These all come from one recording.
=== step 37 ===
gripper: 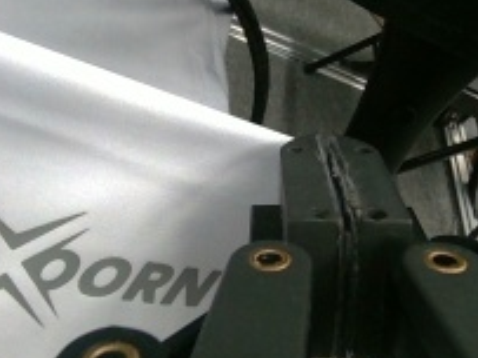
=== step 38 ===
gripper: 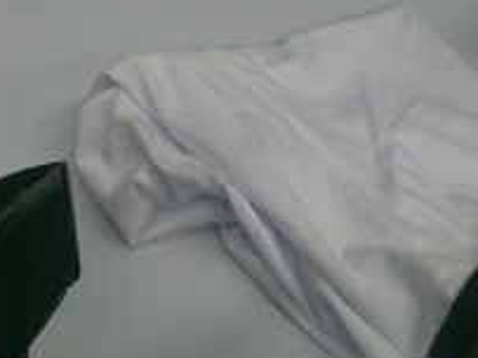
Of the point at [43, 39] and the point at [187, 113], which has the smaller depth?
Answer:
point at [187, 113]
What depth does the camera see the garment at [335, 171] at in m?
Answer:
0.246
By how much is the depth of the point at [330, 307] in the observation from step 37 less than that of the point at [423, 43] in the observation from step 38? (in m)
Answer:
0.242
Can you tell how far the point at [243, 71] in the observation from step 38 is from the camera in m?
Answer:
0.253
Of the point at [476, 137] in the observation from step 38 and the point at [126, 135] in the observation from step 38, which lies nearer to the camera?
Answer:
point at [126, 135] in the observation from step 38
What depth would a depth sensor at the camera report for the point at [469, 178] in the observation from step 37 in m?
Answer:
1.340
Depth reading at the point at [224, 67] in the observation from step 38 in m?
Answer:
0.246
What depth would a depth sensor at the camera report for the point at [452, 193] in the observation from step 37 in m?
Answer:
1.332
